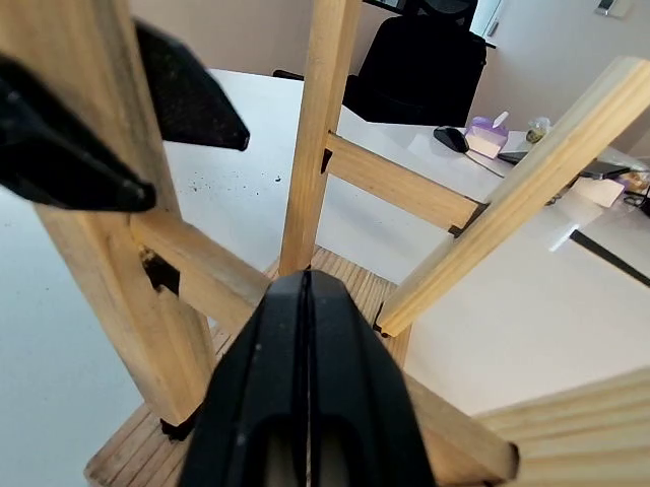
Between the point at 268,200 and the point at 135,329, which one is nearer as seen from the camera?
the point at 135,329

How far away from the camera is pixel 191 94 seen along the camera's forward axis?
0.094 meters

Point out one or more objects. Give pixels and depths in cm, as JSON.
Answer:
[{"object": "low crossbar", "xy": [208, 284], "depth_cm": 10.1}]

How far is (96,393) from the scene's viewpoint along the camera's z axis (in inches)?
7.25

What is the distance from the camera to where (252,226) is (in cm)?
33.7

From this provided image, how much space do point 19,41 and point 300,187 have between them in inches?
6.53

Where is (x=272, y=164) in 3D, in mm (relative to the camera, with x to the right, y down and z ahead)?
(-64, -141, 451)

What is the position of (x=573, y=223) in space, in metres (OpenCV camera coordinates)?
(0.515, -0.076, 0.619)

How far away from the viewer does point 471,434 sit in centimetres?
8.8

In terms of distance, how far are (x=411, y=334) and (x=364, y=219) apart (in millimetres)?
179

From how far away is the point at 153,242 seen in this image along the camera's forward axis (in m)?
0.102

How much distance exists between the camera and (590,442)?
0.094m

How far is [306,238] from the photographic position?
0.249 meters

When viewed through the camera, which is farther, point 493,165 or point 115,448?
point 493,165

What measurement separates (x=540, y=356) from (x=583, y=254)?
0.335 m

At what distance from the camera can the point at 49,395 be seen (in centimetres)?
17.6

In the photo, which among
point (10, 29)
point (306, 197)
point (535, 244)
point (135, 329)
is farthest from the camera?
point (535, 244)
